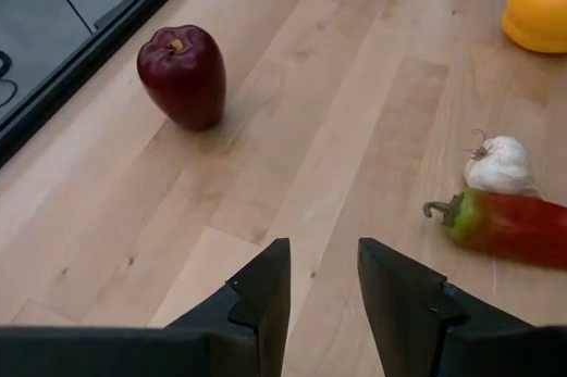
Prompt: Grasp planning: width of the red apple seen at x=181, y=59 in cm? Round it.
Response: 6

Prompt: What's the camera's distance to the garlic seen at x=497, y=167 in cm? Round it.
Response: 25

